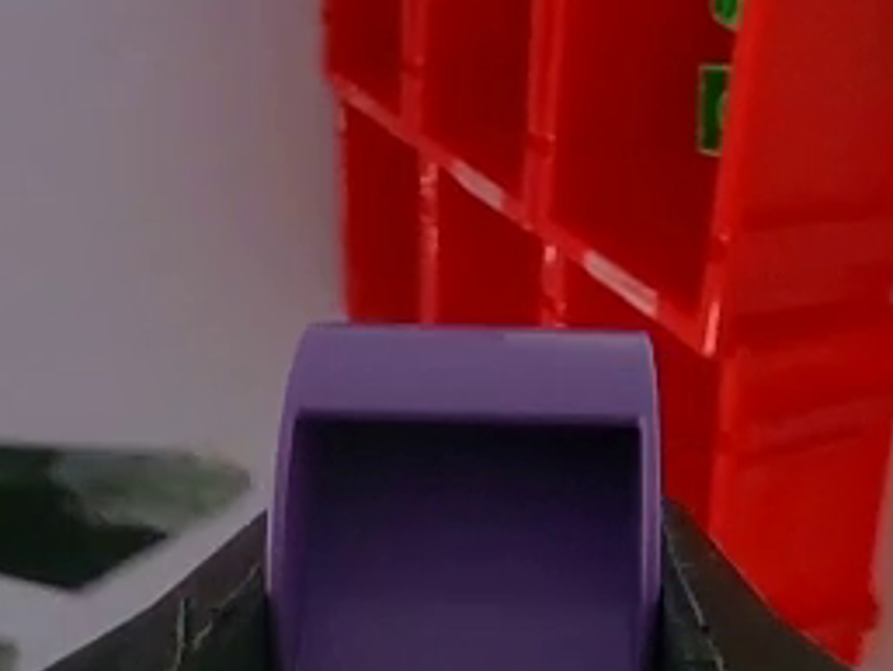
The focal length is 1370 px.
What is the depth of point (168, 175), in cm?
69.4
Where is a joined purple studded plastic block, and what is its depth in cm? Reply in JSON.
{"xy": [467, 516], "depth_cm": 12.2}
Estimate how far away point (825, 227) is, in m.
0.413
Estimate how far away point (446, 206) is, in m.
0.613
